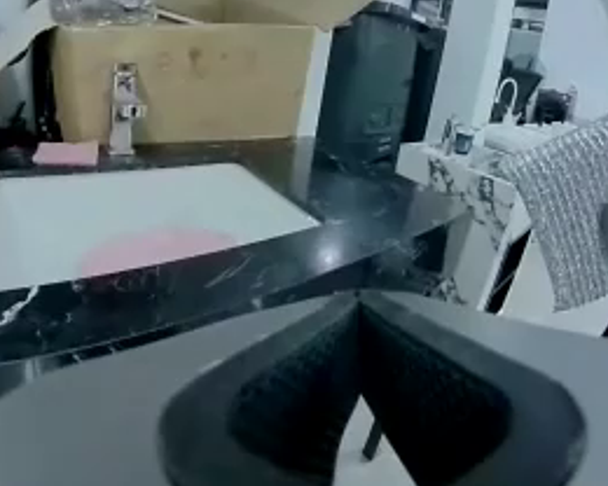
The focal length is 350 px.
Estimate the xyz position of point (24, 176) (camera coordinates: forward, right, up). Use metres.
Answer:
(0.498, -0.448, 0.073)

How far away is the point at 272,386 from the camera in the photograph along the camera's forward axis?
8.5 cm

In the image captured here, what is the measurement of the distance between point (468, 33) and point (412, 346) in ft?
5.63

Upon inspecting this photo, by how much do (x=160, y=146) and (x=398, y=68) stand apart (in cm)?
113.3

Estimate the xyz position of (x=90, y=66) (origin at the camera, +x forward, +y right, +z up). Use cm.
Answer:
(54.0, -39.9, 28.7)

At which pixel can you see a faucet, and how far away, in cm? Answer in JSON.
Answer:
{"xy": [127, 103], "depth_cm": 56.5}

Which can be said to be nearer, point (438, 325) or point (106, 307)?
point (438, 325)

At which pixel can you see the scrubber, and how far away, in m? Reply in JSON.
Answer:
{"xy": [581, 199], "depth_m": 0.176}

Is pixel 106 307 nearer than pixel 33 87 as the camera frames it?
Yes

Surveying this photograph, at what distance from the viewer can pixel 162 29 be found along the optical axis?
0.56 metres

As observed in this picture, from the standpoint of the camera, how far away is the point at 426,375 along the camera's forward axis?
0.295ft

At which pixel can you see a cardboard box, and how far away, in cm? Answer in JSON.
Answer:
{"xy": [190, 71], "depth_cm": 63.8}

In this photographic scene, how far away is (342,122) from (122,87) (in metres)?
0.93

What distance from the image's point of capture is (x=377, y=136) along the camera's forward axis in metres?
1.47

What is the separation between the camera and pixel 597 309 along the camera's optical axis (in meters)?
1.76

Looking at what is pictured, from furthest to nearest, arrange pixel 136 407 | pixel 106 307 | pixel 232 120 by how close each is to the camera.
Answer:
pixel 232 120, pixel 106 307, pixel 136 407

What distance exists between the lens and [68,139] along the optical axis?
653 mm

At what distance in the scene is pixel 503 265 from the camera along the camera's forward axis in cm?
115.5

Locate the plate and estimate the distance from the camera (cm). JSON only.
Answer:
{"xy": [150, 248], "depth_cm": 41.5}

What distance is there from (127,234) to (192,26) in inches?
16.69

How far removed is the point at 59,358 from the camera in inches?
10.33
